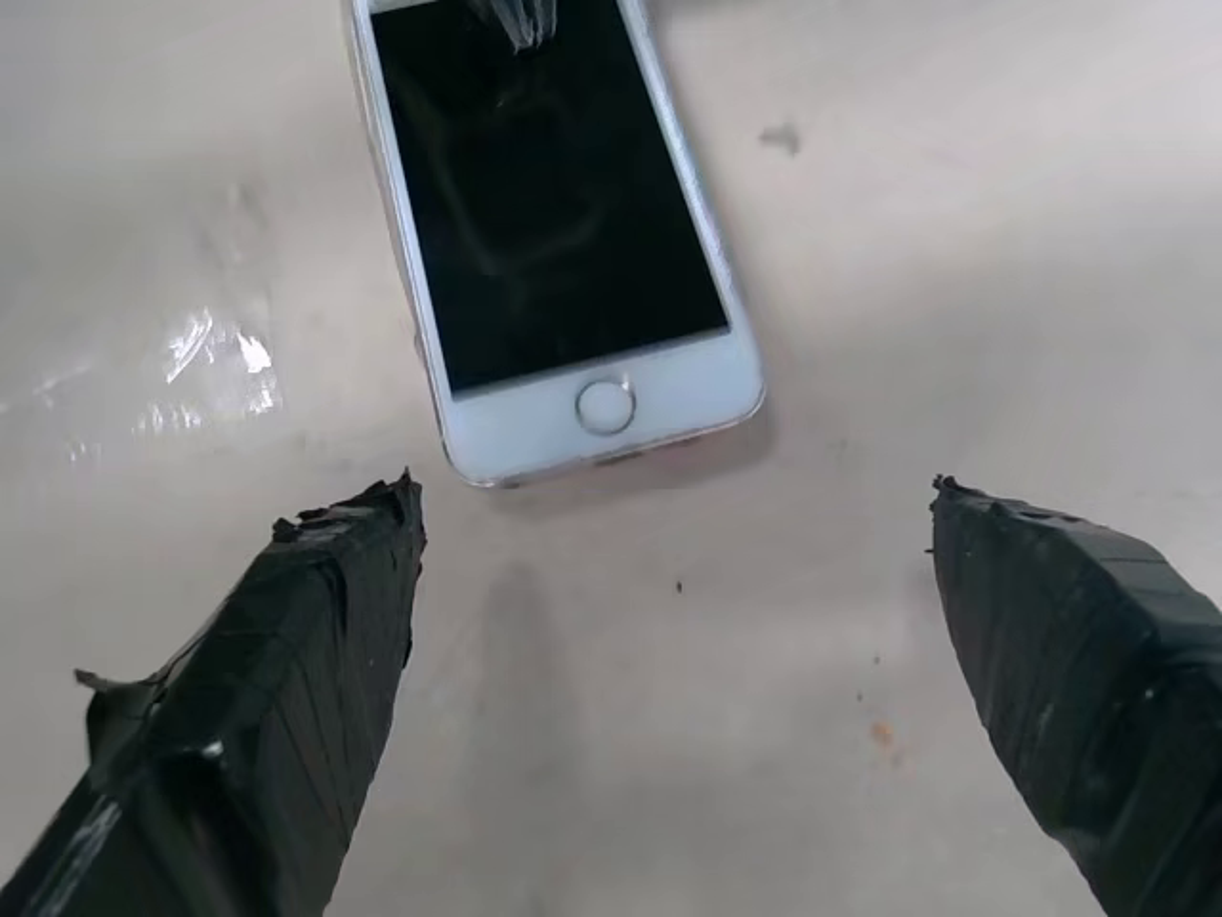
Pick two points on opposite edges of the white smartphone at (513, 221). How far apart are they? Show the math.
Actual span ≈ 5.6 cm
Edges: (398, 250), (695, 177)
Span in the image = √((695 − 398)² + (250 − 177)²) = 306 px
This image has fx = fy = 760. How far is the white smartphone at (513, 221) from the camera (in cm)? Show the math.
Distance from the camera = focal length × actual span ÷ span in the image = 760 × 5.6 ÷ 306 = 13.9 cm
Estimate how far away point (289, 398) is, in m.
0.145
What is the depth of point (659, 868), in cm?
12.5
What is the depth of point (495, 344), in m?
0.132
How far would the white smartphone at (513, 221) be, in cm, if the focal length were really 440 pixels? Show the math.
Distance from the camera = focal length × actual span ÷ span in the image = 440 × 5.6 ÷ 306 = 8.1 cm
